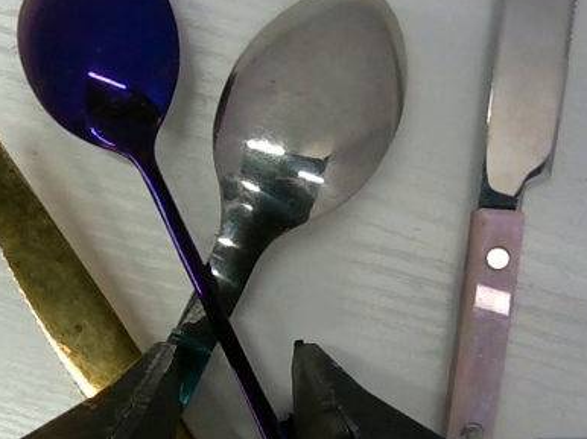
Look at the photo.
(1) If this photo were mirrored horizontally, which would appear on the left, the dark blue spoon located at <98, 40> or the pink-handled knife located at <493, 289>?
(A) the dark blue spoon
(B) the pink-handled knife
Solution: (B)
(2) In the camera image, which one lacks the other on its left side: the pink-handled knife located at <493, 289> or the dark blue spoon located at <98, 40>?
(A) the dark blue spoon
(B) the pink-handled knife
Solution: (A)
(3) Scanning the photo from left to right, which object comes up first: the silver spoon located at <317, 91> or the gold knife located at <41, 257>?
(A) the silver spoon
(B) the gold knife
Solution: (B)
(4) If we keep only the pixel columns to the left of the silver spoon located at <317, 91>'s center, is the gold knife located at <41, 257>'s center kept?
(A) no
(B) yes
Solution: (B)
